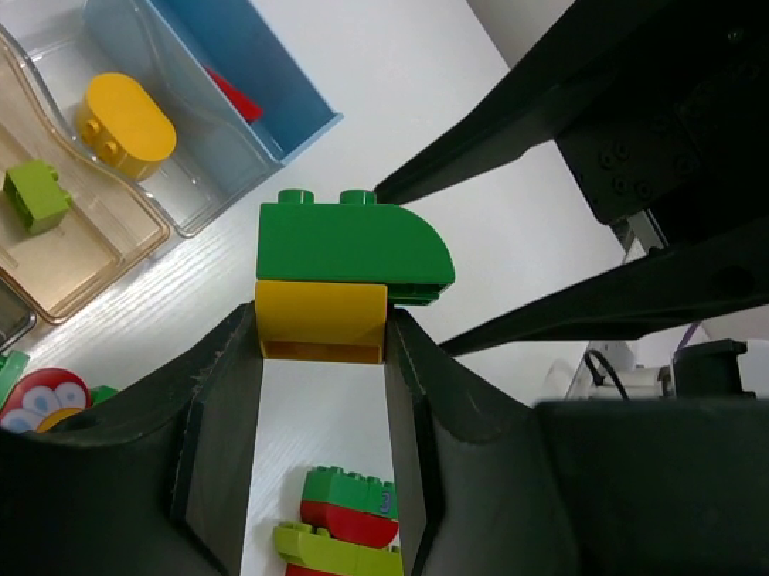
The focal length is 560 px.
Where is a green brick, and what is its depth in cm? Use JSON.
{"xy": [360, 241], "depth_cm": 13.6}
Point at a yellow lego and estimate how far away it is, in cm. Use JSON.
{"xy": [121, 122], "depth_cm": 34.1}
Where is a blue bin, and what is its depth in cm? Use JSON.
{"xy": [203, 23], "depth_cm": 41.6}
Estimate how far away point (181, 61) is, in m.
0.346
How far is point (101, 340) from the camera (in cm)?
32.9
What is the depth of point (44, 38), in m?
0.361
